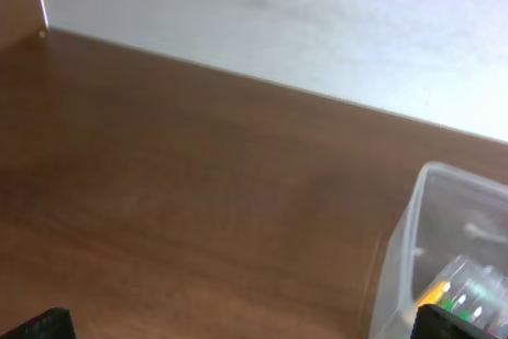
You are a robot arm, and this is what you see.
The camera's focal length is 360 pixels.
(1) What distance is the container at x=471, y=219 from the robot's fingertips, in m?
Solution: 0.361 m.
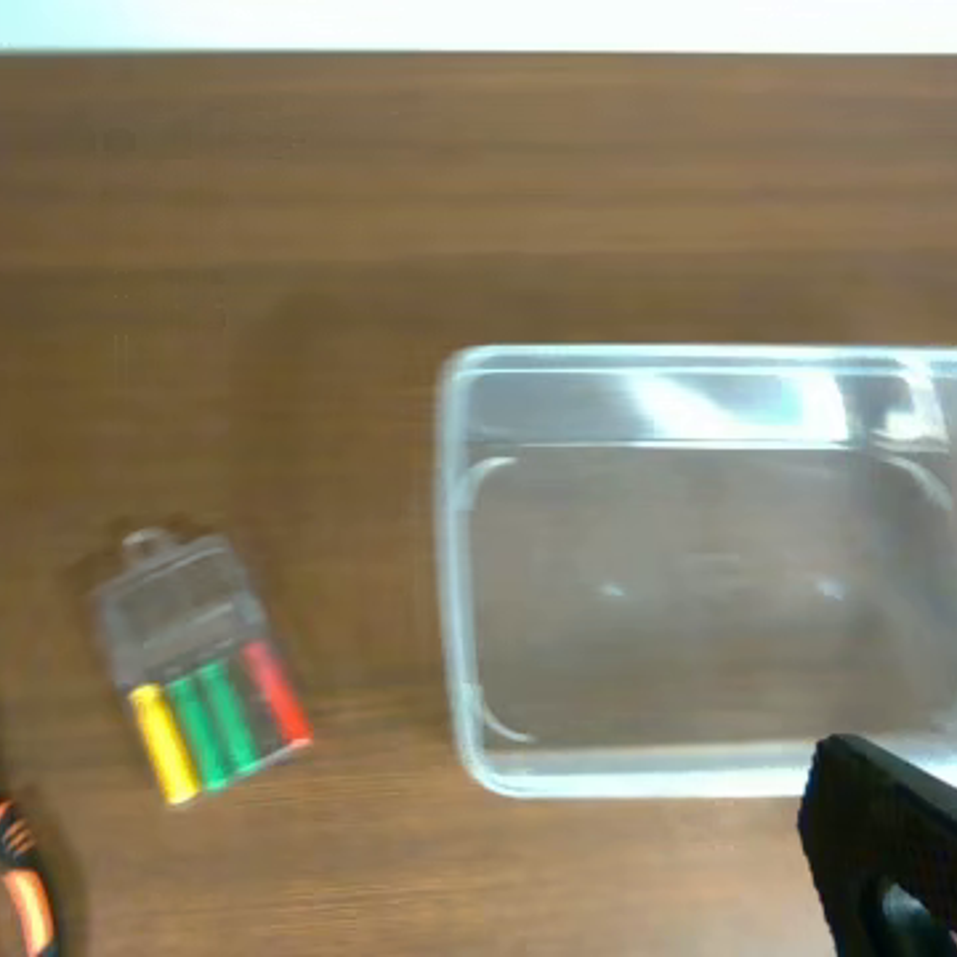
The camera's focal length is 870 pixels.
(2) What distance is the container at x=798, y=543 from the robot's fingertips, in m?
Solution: 0.429 m.
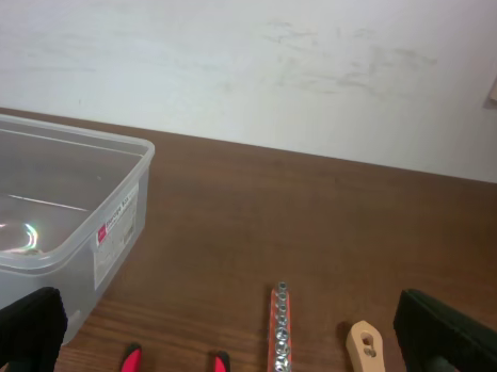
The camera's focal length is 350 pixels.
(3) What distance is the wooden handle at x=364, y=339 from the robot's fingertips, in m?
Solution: 0.239 m.
